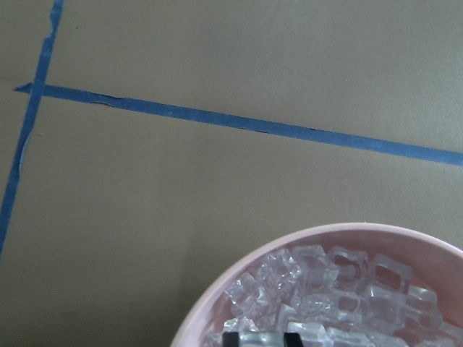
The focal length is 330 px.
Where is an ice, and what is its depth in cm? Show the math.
Pixel: (388, 274)
Edge pixels: (369, 266), (409, 279)
Apparent size = √((409 − 369)² + (279 − 266)²) = 42 px
Real size ≈ 2.5 cm
Depth = focal length × real size ÷ apparent size = 330 × 2.5 ÷ 42 = 19.6 cm
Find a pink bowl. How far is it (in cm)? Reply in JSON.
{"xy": [436, 262], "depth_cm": 18.4}
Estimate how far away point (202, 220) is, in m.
0.27
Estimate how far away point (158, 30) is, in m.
0.28
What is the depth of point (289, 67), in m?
0.28
